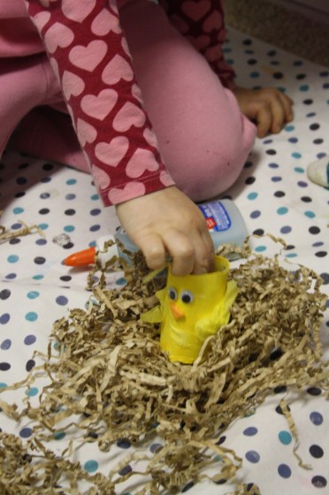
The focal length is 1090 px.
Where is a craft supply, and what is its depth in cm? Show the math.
Position in the image: (215, 220)
Edges: (65, 259), (241, 218)
Span in pixels = √((241 − 65)² + (259 − 218)²) = 181 px
Real span ≈ 14.4 cm
Depth = focal length × real span / span in pixels = 1090 × 14.4 / 181 = 86.7 cm
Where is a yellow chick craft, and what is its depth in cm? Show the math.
Position in the image: (193, 310)
Edges: (164, 350), (228, 262)
Span in pixels = √((228 − 164)² + (350 − 262)²) = 109 px
Real span ≈ 7.5 cm
Depth = focal length × real span / span in pixels = 1090 × 7.5 / 109 = 75.0 cm
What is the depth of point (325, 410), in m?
0.73
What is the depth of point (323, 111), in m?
1.02
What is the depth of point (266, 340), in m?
0.75
